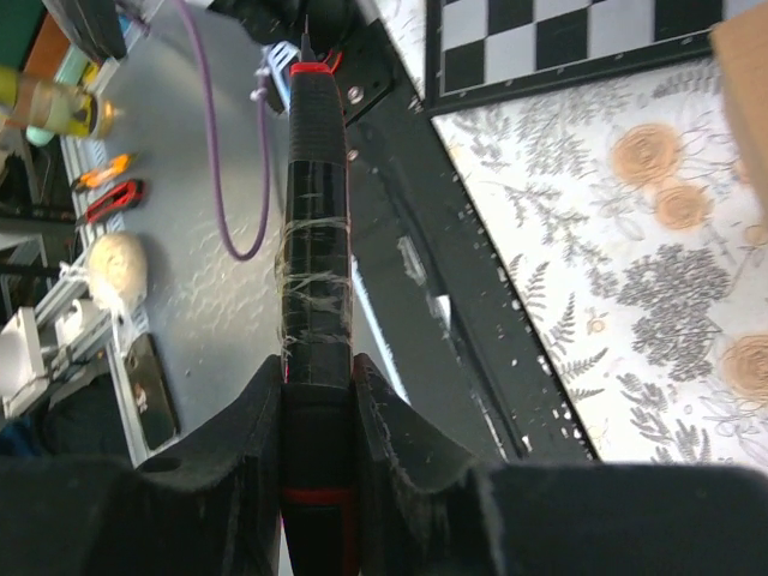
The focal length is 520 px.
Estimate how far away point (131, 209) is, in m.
0.747
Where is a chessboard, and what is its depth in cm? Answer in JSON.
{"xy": [514, 48], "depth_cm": 37.1}
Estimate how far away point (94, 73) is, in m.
0.826
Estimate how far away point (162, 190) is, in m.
0.696
